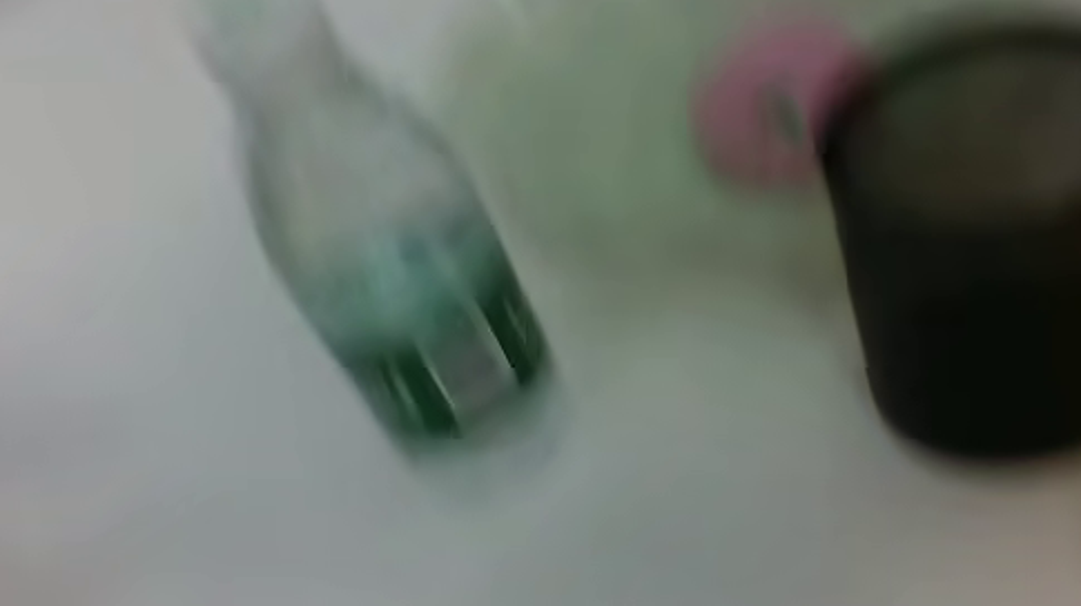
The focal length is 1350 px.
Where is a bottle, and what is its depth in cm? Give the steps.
Location: (380, 241)
Opposite edges: (265, 251), (443, 144)
Apparent size = √((443 − 265)² + (251 − 144)²) = 208 px
Actual size ≈ 5.5 cm
Depth = focal length × actual size ÷ apparent size = 1350 × 5.5 ÷ 208 = 35.7 cm
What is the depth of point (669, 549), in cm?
39.5
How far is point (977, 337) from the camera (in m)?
0.332
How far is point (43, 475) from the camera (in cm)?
50.6
